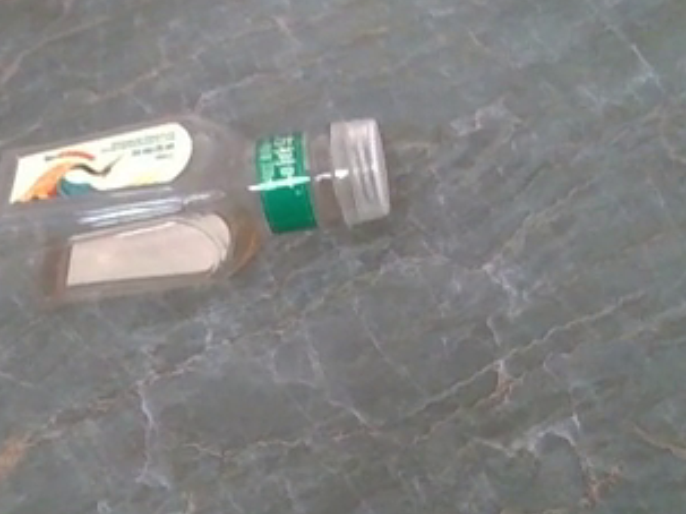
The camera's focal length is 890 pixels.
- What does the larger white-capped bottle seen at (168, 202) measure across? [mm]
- about 73 millimeters
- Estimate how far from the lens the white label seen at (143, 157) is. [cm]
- about 35.2 centimeters
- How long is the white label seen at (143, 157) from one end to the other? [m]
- about 0.077 meters
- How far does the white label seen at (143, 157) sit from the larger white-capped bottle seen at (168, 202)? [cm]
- about 2.3 centimeters
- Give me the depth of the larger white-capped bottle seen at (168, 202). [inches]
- about 13.6 inches
